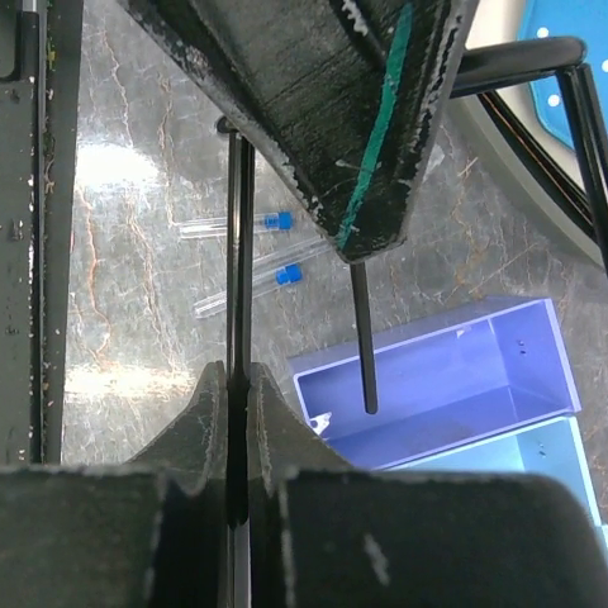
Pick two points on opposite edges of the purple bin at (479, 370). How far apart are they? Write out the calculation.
Real size: about 16.7 cm
Opposite edges: (322, 417), (563, 345)
Size in the image = sqrt((563 - 322)^2 + (417 - 345)^2) = 252 px
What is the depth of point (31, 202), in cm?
37.1
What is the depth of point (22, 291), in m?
0.37
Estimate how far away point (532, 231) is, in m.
0.38
